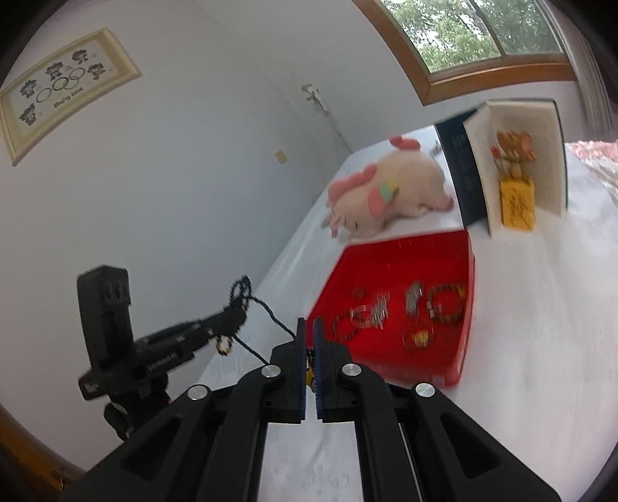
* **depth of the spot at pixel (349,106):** 1515 millimetres
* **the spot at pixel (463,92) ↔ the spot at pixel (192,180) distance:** 1907 millimetres
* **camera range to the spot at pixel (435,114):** 1324 millimetres
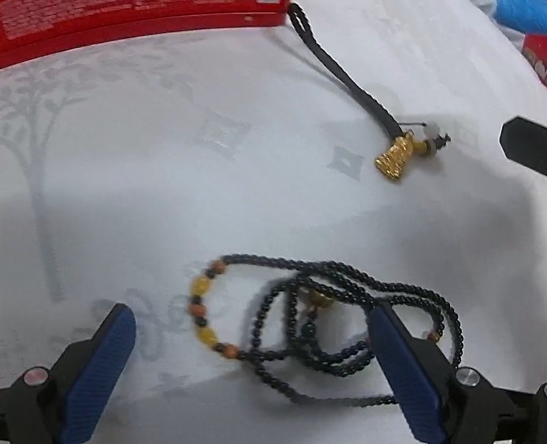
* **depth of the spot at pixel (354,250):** 147 millimetres
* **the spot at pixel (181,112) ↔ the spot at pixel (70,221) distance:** 75 millimetres
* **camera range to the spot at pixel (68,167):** 133 millimetres
